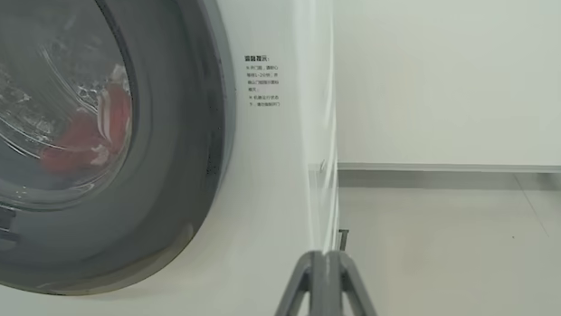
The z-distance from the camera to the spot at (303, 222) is 460 mm.
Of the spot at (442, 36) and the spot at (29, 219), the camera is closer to the spot at (29, 219).
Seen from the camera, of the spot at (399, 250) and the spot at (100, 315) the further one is the spot at (399, 250).
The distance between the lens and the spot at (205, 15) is 385 mm.
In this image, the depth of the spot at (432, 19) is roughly 929 mm.
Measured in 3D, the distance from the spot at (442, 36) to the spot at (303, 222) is 640 mm.
